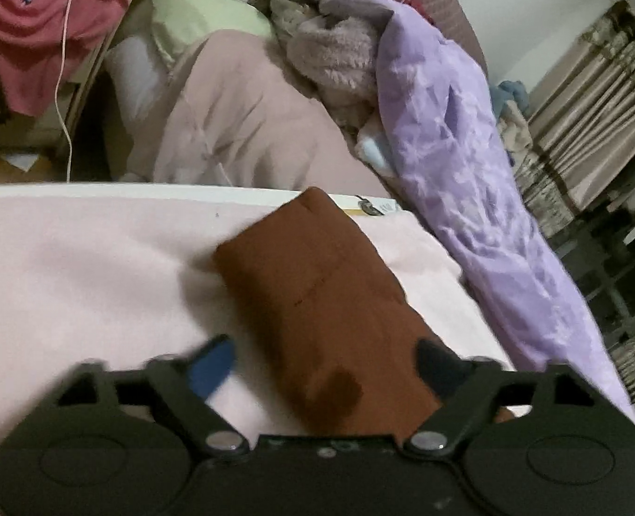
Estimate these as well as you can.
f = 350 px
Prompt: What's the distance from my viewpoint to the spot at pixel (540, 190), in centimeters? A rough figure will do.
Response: The distance between the lens and the spot at pixel (540, 190) is 186cm.

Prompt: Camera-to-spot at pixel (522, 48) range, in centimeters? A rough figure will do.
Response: From the lens, the spot at pixel (522, 48) is about 185cm away.

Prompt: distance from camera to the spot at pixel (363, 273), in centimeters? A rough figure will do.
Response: The estimated depth of the spot at pixel (363, 273) from the camera is 19cm.

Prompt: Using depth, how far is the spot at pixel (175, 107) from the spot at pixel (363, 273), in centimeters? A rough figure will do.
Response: The distance of the spot at pixel (175, 107) from the spot at pixel (363, 273) is about 35cm.

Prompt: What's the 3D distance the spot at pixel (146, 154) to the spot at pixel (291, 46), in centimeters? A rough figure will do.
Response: The straight-line distance between the spot at pixel (146, 154) and the spot at pixel (291, 46) is 29cm.

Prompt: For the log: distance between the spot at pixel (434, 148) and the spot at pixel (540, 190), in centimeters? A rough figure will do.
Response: distance from the spot at pixel (434, 148) to the spot at pixel (540, 190) is roughly 189cm

